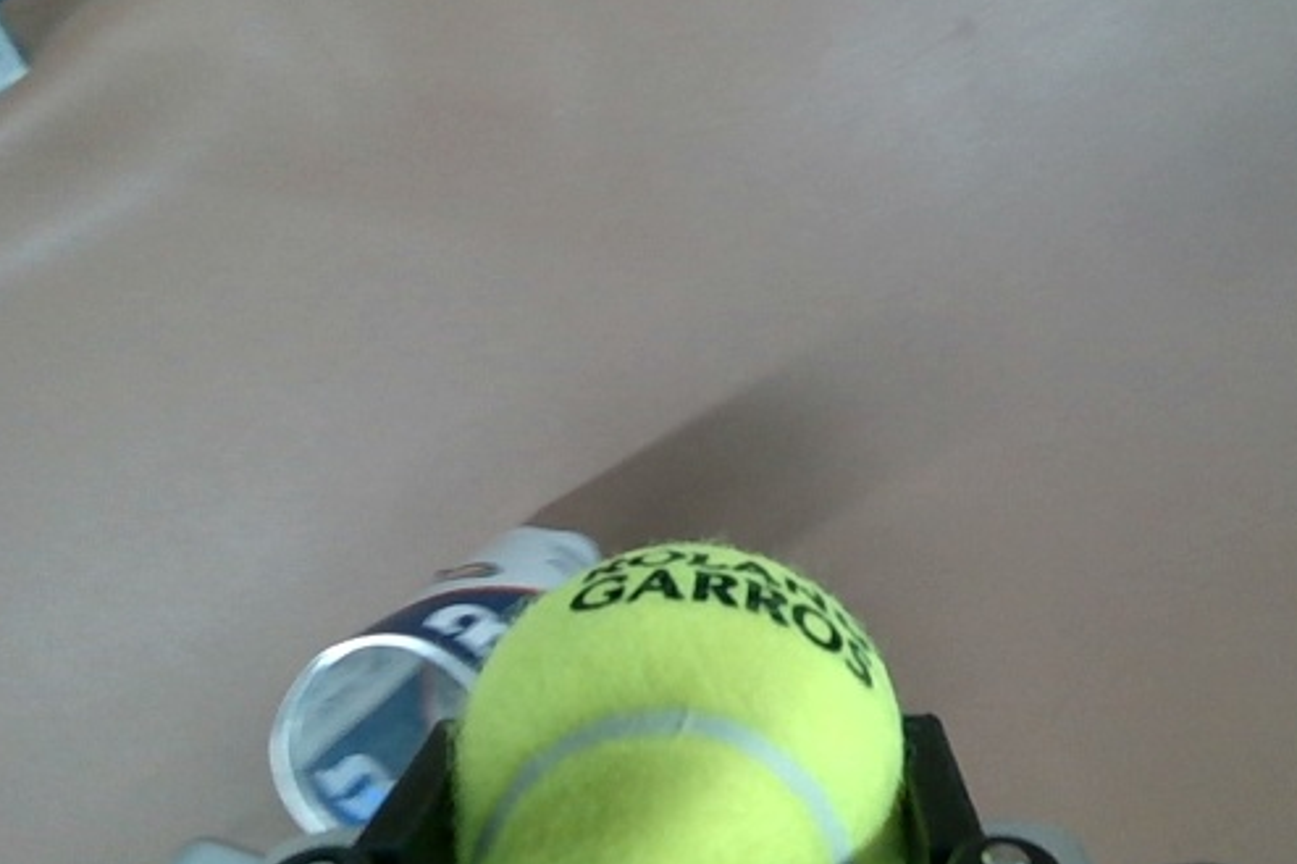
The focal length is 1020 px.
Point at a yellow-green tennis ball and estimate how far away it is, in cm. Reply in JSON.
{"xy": [681, 757], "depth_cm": 11.7}
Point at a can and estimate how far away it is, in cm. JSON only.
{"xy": [366, 699], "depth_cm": 35.0}
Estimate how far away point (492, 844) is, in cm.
12.1
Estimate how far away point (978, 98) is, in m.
0.498
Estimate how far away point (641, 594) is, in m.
0.134
